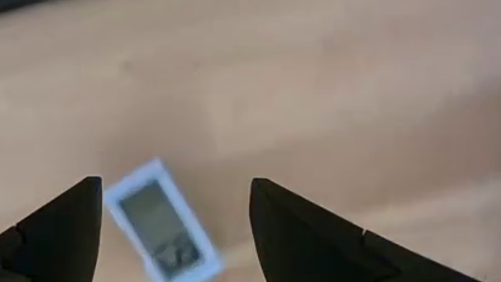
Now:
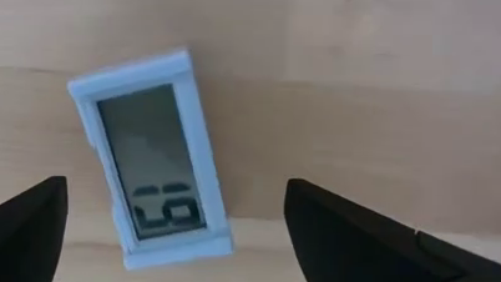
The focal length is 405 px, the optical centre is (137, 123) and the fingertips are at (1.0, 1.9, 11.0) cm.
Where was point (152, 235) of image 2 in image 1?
[172, 273]
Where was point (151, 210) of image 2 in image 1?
[169, 258]
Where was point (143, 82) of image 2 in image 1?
[140, 182]
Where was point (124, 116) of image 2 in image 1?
[136, 204]
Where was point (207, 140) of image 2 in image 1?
[187, 206]
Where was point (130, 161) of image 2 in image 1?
[147, 230]
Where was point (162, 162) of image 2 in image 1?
[165, 226]
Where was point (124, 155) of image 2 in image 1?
[142, 228]
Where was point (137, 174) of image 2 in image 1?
[153, 237]
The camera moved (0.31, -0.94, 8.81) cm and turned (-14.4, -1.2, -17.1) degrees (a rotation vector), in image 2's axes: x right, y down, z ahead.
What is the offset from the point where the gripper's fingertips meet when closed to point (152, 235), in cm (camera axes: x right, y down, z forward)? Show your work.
Same point in image 1: (172, 273)
Lens distortion: small
With the camera's turn undone = (172, 273) rotated by (14.4, 1.2, 17.1) degrees = (150, 171)
Parallax in y = 171 − 235 = -64 px
Pixels from centre = 171 − 123 = 48 px
Depth = (focal length × move down − pixels from centre × move ahead) / parallax = (405 × (-0.94) − 48 × 8.81) / (-64) = (-380.7 − 422.88) / (-64) = -803.58 / (-64) = 12.6 cm
Right of the camera = (x − centre x) × depth / focal length = (152 − 137) × 12.6 / 405 = 0.5 cm
Down from the camera = (y − centre y) × depth / focal length = (235 − 123) × 12.6 / 405 = 3.5 cm
Offset = (right, down, depth) − fingertips = (0.5, 3.5, 12.6) − (1.0, 1.9, 11.0) = (-0.5, 1.6, 1.6) cm
Between the fingers? no
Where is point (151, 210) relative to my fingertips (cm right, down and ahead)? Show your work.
Same point in image 1: (169, 258)
Lens distortion: small
With the camera's turn undone = (169, 258) rotated by (14.4, 1.2, 17.1) degrees = (151, 157)
Parallax in y = 157 − 210 = -53 px
Pixels from centre = 157 − 123 = 34 px
Depth = (focal length × move down − pixels from centre × move ahead) / parallax = (405 × (-0.94) − 34 × 8.81) / (-53) = (-380.7 − 299.54) / (-53) = -680.24 / (-53) = 12.8 cm
Right of the camera = (x − centre x) × depth / focal length = (151 − 137) × 12.8 / 405 = 0.4 cm
Down from the camera = (y − centre y) × depth / focal length = (210 − 123) × 12.8 / 405 = 2.7 cm
Offset = (right, down, depth) − fingertips = (0.4, 2.7, 12.8) − (1.0, 1.9, 11.0) = (-0.6, 0.8, 1.8) cm
Between the fingers? maybe
